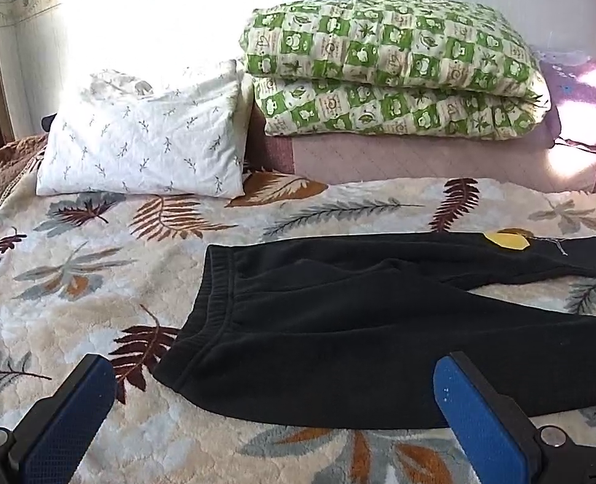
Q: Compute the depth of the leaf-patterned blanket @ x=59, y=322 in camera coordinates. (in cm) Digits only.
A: 32
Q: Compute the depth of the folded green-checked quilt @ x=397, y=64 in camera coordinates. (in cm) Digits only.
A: 48
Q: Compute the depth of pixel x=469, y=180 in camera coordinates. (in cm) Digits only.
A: 61
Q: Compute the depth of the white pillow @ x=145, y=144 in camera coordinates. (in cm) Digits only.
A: 56
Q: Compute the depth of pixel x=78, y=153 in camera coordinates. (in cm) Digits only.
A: 56
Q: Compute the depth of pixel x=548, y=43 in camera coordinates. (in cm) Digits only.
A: 72
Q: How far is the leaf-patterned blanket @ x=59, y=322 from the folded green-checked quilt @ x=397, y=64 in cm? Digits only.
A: 53
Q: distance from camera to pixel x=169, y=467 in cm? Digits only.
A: 21
